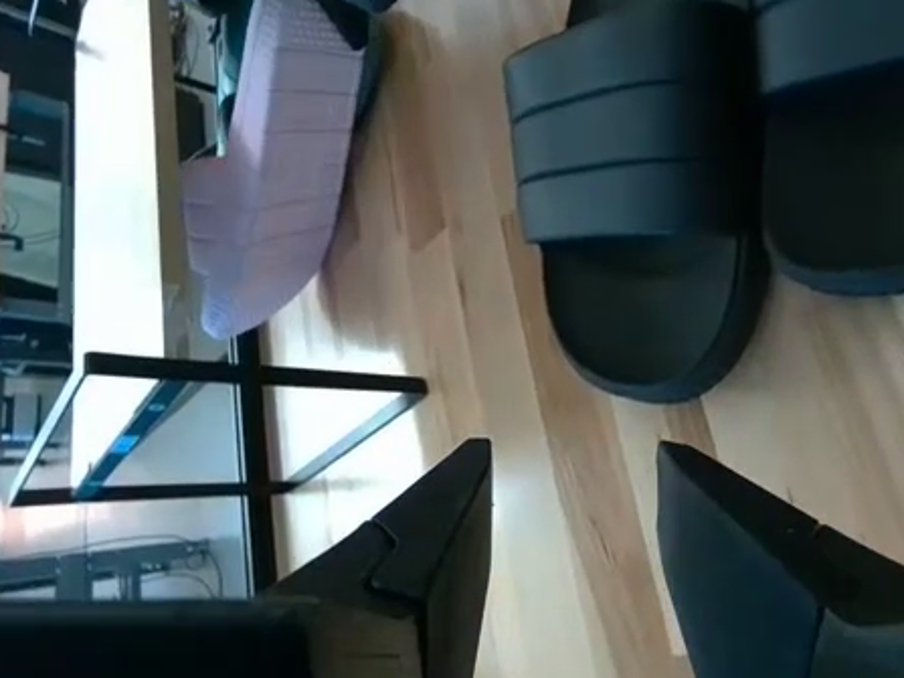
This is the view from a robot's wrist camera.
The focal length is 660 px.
Where is the black slide seen at (629, 90) relative to my fingertips, in my own frame?
[A] left: 2.6 cm, up: 6.6 cm and forward: 14.7 cm
[B] right: 2.6 cm, down: 6.6 cm and forward: 14.7 cm
[C] left: 2.6 cm, down: 6.6 cm and forward: 14.7 cm
[D] right: 2.6 cm, up: 6.6 cm and forward: 14.7 cm
D
My fingers need to get to the textured black strap seen at (832, 31). Left or right, up or down, forward or back, by how much each?
[A] right: 7.6 cm, down: 8.0 cm and forward: 10.7 cm
[B] left: 7.6 cm, up: 8.0 cm and forward: 10.7 cm
[C] left: 7.6 cm, down: 8.0 cm and forward: 10.7 cm
[D] right: 7.6 cm, up: 8.0 cm and forward: 10.7 cm
D
